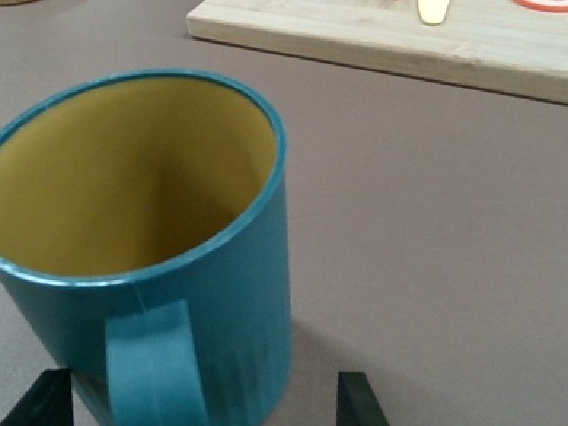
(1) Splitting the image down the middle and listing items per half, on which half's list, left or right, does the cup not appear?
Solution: right
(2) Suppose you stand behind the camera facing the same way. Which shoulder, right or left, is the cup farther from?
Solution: right
